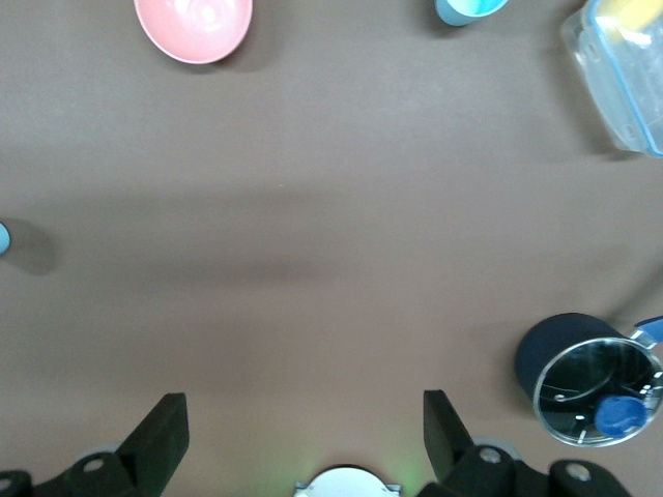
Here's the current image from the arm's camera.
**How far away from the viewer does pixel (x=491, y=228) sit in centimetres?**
56.0 centimetres

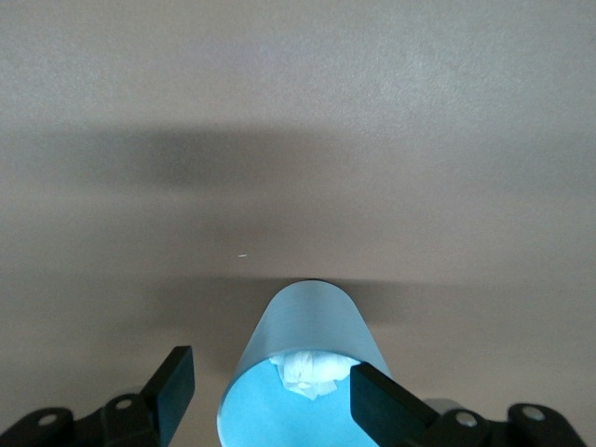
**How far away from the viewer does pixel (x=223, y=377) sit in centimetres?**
22.7 centimetres

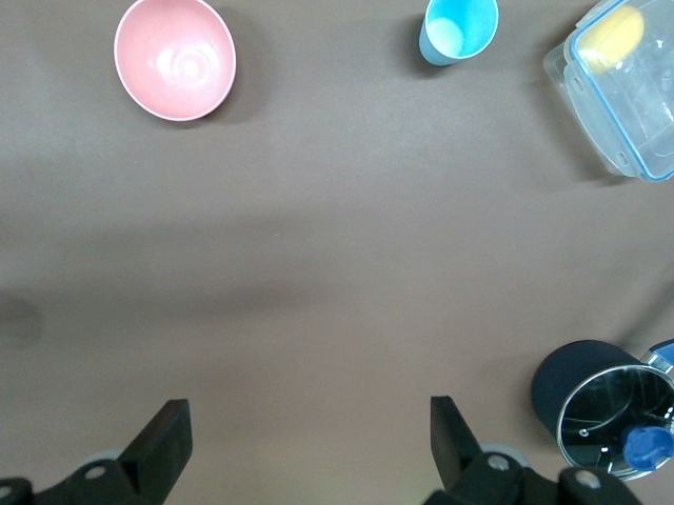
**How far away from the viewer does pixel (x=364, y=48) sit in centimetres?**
49.6 centimetres

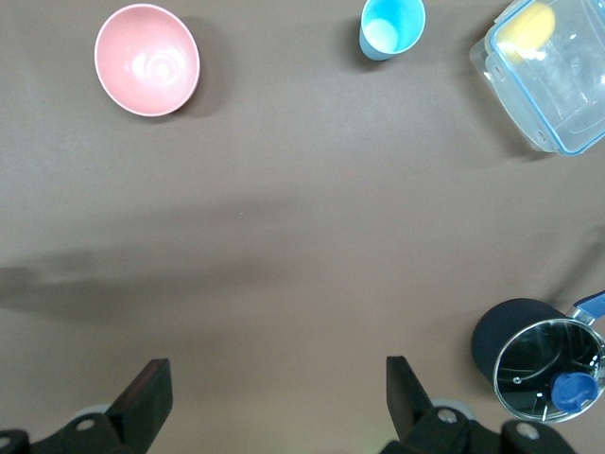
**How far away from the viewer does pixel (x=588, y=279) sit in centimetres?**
58.7 centimetres

